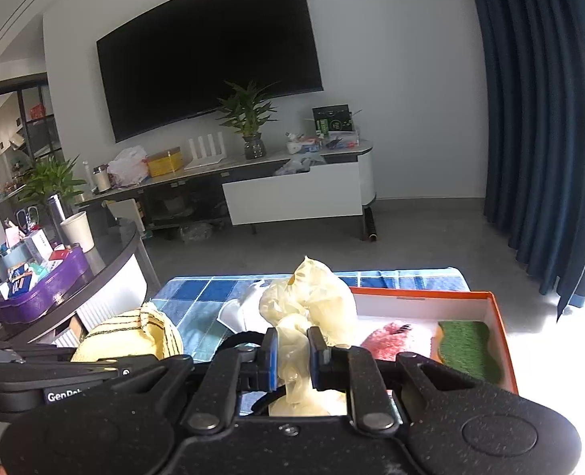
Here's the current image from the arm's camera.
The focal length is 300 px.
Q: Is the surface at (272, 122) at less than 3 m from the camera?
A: Yep.
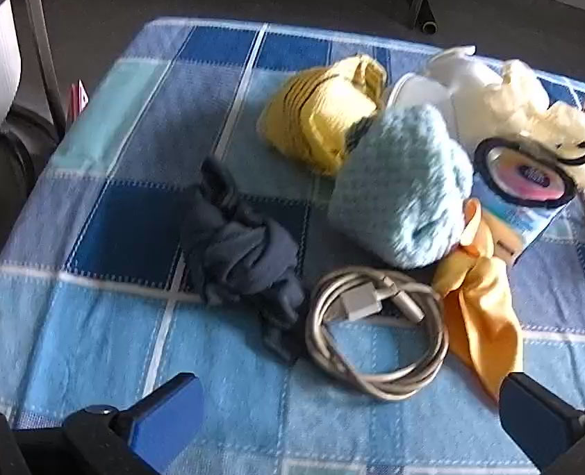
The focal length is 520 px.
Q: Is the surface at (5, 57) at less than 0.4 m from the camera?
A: Nope.
